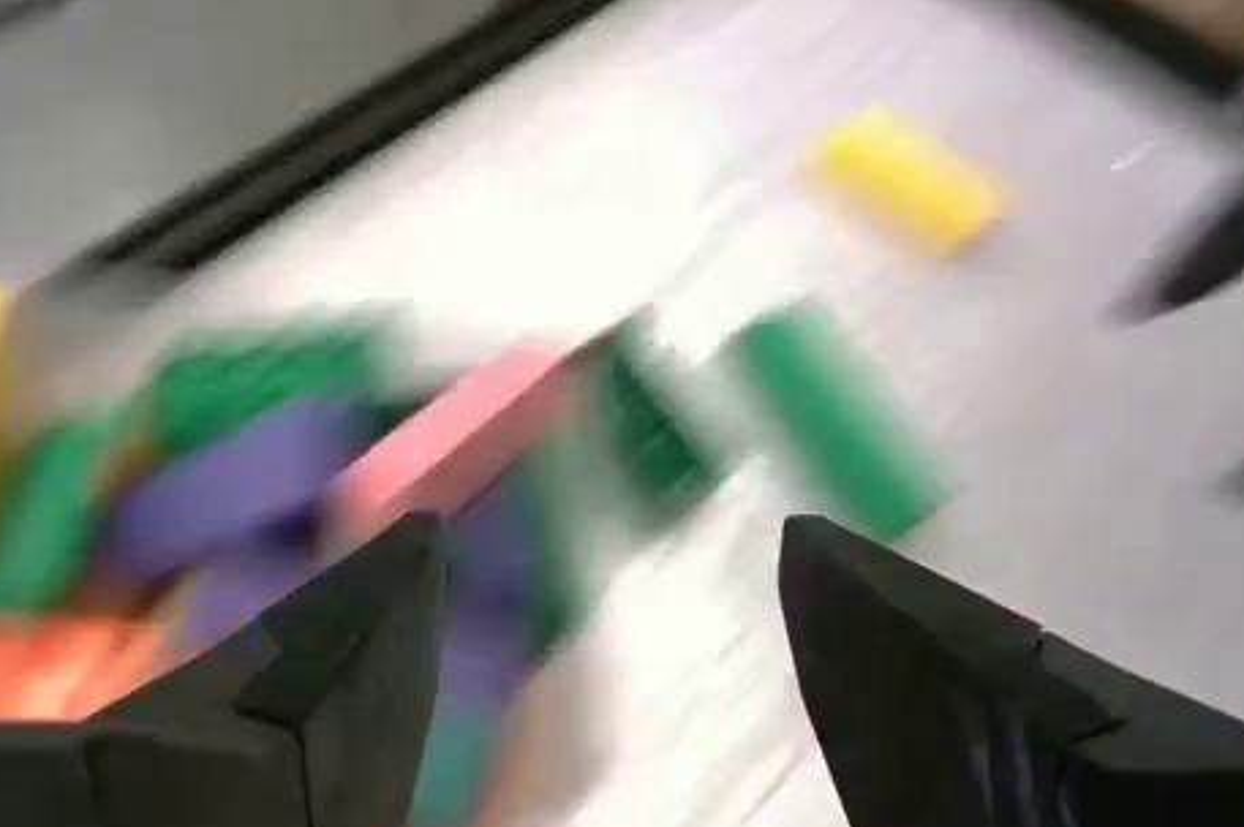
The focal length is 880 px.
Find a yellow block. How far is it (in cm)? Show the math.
Pixel: (905, 178)
Edge pixels: (832, 131), (981, 235)
Span in the image = sqrt((981 - 832)**2 + (235 - 131)**2) = 182 px
True span ~ 8.1 cm
Distance = focal length * true span / span in the image = 880 * 8.1 / 182 = 39.2 cm
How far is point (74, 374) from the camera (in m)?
0.287
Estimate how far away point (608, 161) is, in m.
0.380
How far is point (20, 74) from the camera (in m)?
1.474
